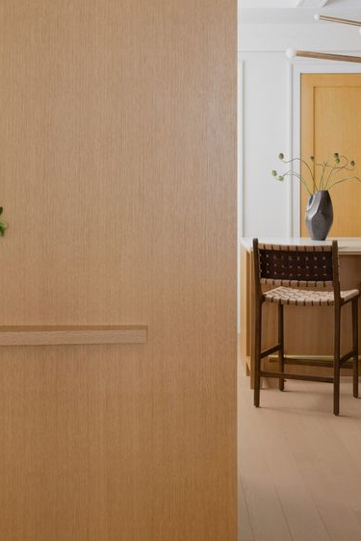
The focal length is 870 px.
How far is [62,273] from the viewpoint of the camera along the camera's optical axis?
2.45m

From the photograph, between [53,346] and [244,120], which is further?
[244,120]

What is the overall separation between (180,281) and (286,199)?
17.9 ft

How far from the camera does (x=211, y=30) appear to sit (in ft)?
7.82

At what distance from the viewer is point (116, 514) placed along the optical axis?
2497 mm

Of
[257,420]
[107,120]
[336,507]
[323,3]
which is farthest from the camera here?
[323,3]

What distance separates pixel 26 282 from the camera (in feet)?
8.05

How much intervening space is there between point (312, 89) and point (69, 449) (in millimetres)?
5832

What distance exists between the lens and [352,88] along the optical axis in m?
7.72

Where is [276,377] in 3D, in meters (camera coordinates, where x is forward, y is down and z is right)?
(5.27, 0.64, 0.57)

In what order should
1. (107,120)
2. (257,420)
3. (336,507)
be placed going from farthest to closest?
1. (257,420)
2. (336,507)
3. (107,120)

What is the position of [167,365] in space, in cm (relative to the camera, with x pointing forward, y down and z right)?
(248, 27, -4)

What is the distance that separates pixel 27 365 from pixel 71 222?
419 millimetres

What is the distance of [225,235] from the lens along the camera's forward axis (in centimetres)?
245

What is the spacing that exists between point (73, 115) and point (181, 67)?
33 cm

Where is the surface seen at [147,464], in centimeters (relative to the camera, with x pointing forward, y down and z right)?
(249, 54, -9)

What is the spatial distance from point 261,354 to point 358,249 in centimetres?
92

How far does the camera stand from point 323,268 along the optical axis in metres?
4.98

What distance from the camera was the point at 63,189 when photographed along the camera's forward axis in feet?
7.99

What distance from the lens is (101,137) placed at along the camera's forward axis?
2.42 metres

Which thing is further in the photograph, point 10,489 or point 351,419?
point 351,419

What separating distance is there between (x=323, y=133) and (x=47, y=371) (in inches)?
226

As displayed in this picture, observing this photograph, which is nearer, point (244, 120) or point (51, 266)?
point (51, 266)
